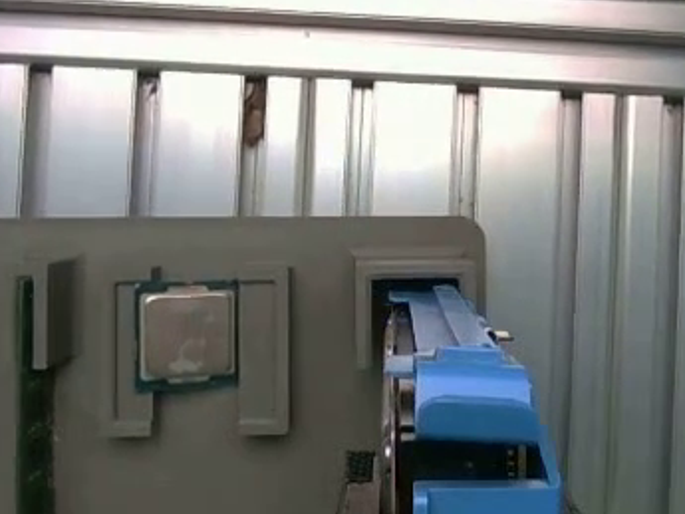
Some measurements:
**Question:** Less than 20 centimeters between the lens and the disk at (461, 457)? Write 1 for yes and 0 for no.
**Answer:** 1

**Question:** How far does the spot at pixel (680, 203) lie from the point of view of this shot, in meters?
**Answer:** 0.292 meters.

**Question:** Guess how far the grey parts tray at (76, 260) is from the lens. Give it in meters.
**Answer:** 0.291 meters.

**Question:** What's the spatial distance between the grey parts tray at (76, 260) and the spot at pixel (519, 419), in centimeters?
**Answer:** 20.6 centimeters.

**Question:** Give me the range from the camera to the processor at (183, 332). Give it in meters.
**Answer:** 0.284 meters.

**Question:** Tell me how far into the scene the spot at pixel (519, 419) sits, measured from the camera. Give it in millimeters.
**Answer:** 128 millimeters.

